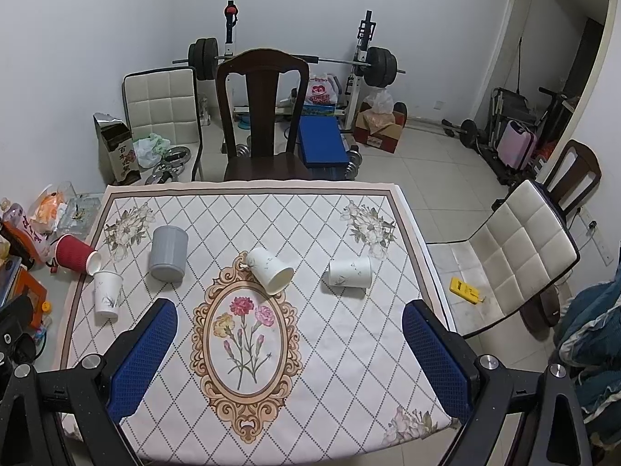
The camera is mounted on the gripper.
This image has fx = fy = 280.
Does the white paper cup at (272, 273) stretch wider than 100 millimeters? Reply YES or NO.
NO
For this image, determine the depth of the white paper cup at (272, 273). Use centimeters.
It's roughly 54.2 centimeters from the lens.
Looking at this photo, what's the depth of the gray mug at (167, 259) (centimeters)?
Roughly 53.9 centimeters from the viewpoint.
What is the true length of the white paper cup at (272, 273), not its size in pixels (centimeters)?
I'd put the white paper cup at (272, 273) at 10.2 centimeters.
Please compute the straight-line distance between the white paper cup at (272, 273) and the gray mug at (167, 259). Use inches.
About 8.5 inches apart.
